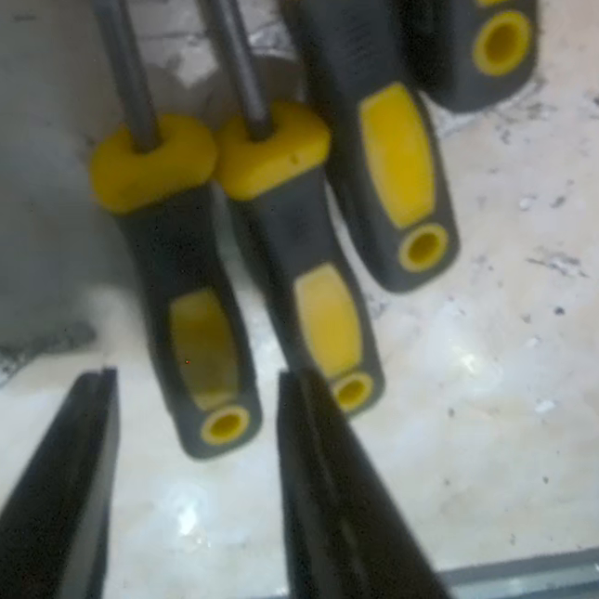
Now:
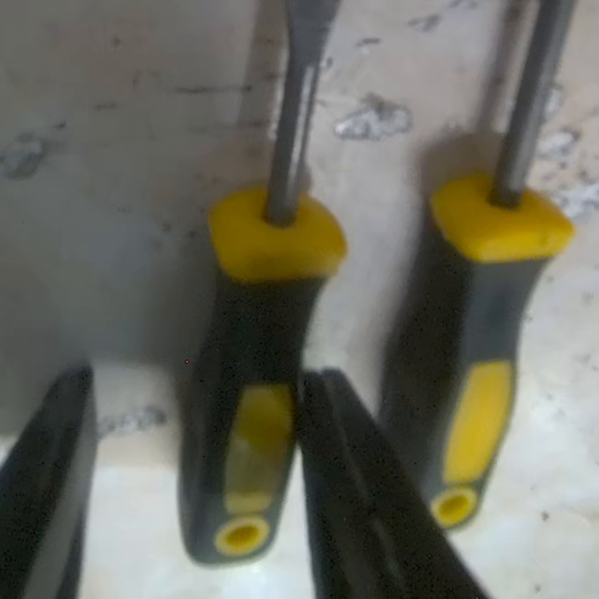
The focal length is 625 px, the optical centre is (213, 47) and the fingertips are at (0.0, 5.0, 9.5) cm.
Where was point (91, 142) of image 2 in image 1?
[12, 55]
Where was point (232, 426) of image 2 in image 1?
[172, 334]
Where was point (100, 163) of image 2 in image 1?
[23, 76]
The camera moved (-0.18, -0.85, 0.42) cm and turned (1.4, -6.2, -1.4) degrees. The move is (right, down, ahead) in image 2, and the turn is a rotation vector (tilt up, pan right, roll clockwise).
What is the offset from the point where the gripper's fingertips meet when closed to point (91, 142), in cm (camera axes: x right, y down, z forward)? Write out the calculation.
In image 1: (12, 55)
Lens distortion: small
Without the rotation = (12, 55) rotated by (-1.4, 6.2, 1.4) degrees = (84, 66)
Shift in y = 66 - 142 = -76 px
Pixels from centre = 66 - 47 = 19 px
Depth = (focal length * move down - pixels from centre * move ahead) / shift = (625 * (-0.85) - 19 * 0.42) / (-76) = (-531.25 - 7.98) / (-76) = -539.23 / (-76) = 7.1 cm
Right of the camera = (x - centre x) * depth / focal length = (91 - 213) * 7.1 / 625 = -1.4 cm
Down from the camera = (y - centre y) * depth / focal length = (142 - 47) * 7.1 / 625 = 1.1 cm
From the fingertips = (right, down, depth) - fingertips = (-1.4, 1.1, 7.1) - (0.0, 5.0, 9.5) = (-1.4, -3.9, -2.4) cm
Would the fingertips close on that exact spot? no
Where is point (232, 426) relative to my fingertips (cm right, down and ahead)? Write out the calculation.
In image 1: (172, 334)
Lens distortion: small
Without the rotation = (172, 334) rotated by (-1.4, 6.2, 1.4) degrees = (232, 352)
Shift in y = 352 - 426 = -74 px
Pixels from centre = 352 - 47 = 305 px
Depth = (focal length * move down - pixels from centre * move ahead) / shift = (625 * (-0.85) - 305 * 0.42) / (-74) = (-531.25 - 128.1) / (-74) = -659.35 / (-74) = 8.9 cm
Right of the camera ~ 0.3 cm
Down from the camera ~ 5.1 cm
From the fingertips = (right, down, depth) - fingertips = (0.3, 5.1, 8.9) - (0.0, 5.0, 9.5) = (0.3, 0.1, -0.6) cm
Would the fingertips close on that exact spot? yes
